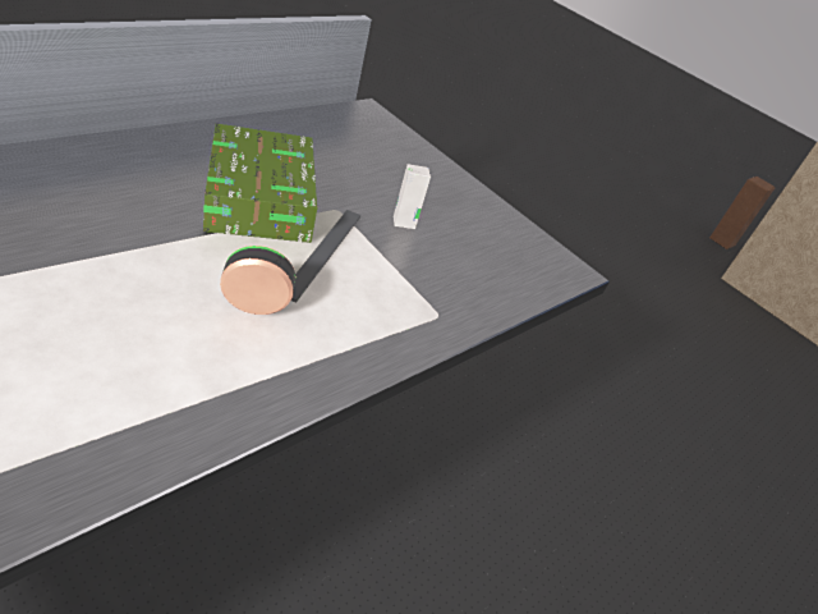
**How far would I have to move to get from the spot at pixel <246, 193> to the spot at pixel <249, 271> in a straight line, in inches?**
7 in

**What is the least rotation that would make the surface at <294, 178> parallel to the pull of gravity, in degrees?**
90°

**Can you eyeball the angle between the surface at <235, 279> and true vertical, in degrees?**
0°

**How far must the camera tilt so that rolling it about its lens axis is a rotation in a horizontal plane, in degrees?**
51°

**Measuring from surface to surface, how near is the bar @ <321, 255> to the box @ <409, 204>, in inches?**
2 in

